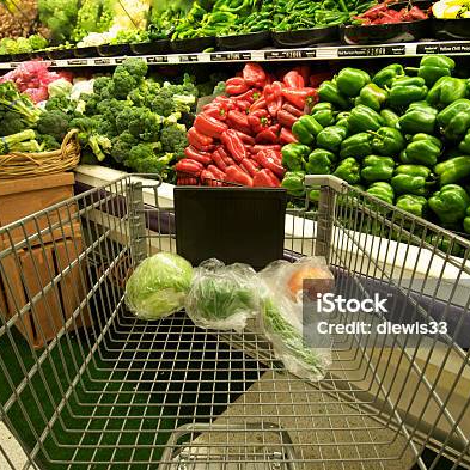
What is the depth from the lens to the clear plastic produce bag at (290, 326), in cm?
118.5
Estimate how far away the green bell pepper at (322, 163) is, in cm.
183.5
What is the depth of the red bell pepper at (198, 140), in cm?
254.1
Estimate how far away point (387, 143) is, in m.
1.69
